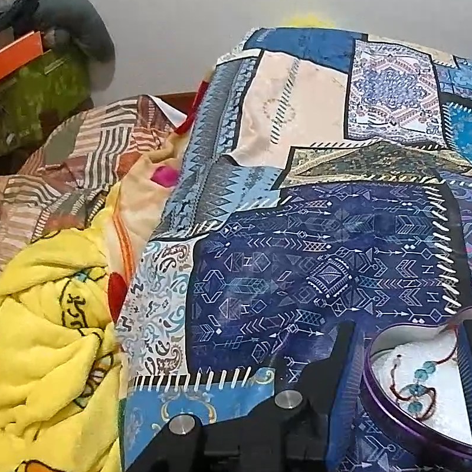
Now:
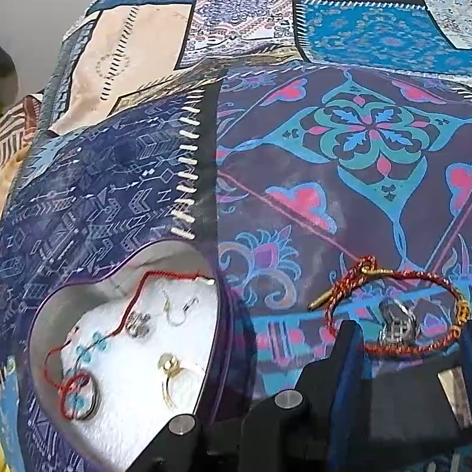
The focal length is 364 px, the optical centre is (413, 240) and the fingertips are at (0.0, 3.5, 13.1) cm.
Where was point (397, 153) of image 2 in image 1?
out of view
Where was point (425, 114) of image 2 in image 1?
out of view
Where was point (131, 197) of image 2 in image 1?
[397, 262]
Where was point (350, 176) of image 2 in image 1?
out of view
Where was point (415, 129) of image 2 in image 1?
out of view
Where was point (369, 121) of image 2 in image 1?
out of view
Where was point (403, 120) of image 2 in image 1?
out of view
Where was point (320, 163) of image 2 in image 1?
out of view
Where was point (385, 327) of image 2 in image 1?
out of view
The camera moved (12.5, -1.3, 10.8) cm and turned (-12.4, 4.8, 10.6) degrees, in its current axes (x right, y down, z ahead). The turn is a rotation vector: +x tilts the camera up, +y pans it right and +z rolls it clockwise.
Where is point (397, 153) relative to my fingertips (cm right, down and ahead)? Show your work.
Same point in image 1: out of view, so can't triangulate
Depth by eye ≈ 19.6 cm
Right of the camera = (x - centre x) · depth / focal length = (397 - 413) · 19.6 / 364 = -0.9 cm
Down from the camera = (y - centre y) · depth / focal length = (153 - 240) · 19.6 / 364 = -4.7 cm
Offset = (right, down, depth) - fingertips = (-0.9, -4.7, 19.6) - (0.0, 3.5, 13.1) = (-0.9, -8.2, 6.5) cm
Is that point where the fingertips would close? no
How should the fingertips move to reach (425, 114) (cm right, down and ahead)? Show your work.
Same point in image 1: out of view, so can't triangulate
Depth by eye ≈ 22.6 cm
Right of the camera ≈ 0.7 cm
Down from the camera ≈ -8.2 cm
Offset = (right, down, depth) - fingertips = (0.7, -8.2, 22.6) - (0.0, 3.5, 13.1) = (0.7, -11.7, 9.5) cm
Is that point where the fingertips would close? no
